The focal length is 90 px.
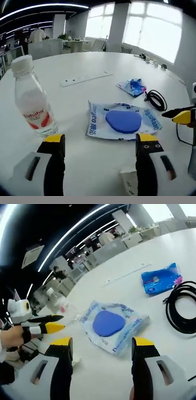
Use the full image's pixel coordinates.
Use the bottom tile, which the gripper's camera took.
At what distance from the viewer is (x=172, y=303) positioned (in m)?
0.128

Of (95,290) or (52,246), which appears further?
(52,246)

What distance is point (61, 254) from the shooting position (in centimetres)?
452.9

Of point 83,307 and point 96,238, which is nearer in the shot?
point 83,307

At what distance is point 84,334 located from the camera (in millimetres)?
263

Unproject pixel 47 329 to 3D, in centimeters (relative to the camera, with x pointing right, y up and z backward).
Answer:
(-11.4, -6.3, -16.3)

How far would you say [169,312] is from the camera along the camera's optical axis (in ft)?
0.442

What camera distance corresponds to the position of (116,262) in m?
0.614

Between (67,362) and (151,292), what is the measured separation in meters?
0.229

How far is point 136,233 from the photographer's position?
2140mm

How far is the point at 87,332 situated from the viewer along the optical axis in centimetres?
23.8

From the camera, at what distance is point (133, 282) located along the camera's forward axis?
29.3cm

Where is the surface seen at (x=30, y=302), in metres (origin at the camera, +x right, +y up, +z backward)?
(-3.938, -0.069, -3.924)

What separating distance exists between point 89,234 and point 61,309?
18.328 ft

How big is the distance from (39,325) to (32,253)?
3449mm

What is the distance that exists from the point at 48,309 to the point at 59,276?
1.847 metres

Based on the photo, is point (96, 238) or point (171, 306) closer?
point (171, 306)
